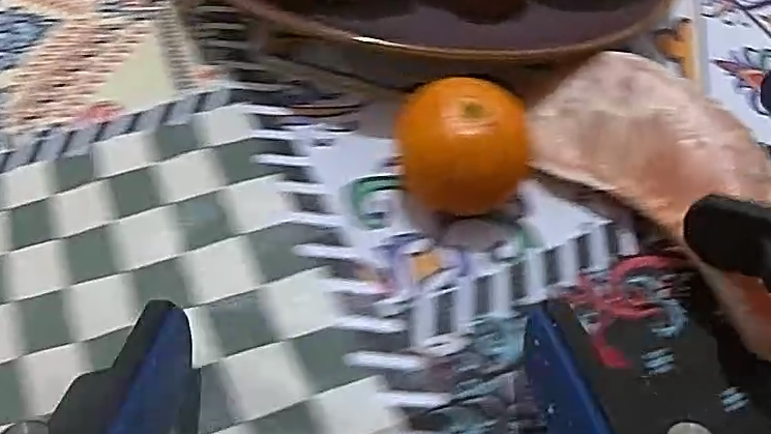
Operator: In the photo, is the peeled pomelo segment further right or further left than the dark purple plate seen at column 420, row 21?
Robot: Right
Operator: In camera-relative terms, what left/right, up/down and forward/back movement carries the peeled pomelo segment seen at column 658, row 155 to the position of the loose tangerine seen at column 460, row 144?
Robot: Left: 5.4 cm, then up: 0.3 cm, then back: 1.0 cm
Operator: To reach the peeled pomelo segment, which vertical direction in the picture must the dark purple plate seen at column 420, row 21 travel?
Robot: Down
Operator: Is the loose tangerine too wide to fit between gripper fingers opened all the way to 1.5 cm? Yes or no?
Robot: Yes
